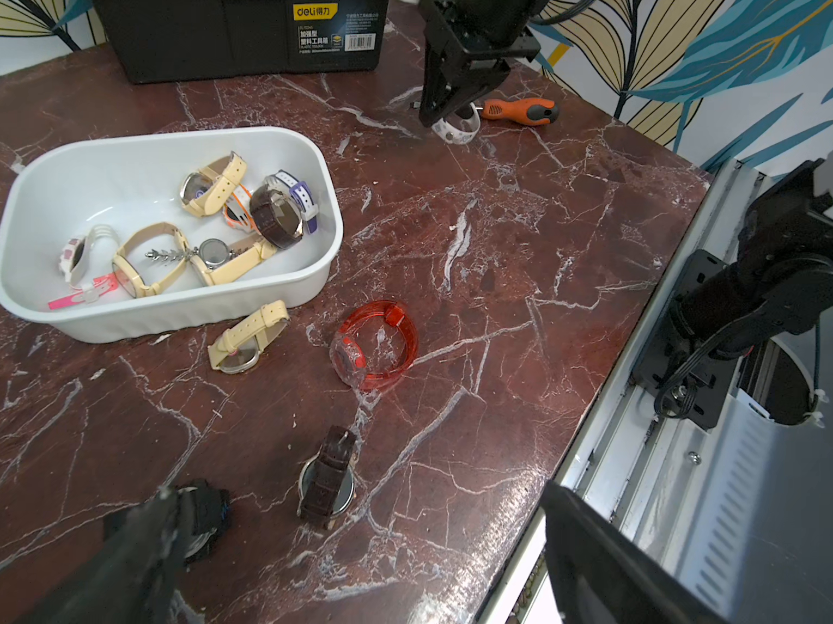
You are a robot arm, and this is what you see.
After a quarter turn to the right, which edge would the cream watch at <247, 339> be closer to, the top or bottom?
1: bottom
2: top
2: top
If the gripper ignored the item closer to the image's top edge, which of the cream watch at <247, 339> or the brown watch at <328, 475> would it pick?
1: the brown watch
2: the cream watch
1: the brown watch
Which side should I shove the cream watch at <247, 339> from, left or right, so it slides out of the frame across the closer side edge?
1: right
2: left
1: right
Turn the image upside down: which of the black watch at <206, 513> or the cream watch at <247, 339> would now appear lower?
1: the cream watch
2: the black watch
1: the cream watch
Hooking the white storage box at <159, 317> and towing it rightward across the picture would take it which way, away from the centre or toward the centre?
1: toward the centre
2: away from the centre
1: toward the centre
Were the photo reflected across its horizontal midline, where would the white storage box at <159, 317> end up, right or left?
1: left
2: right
1: left
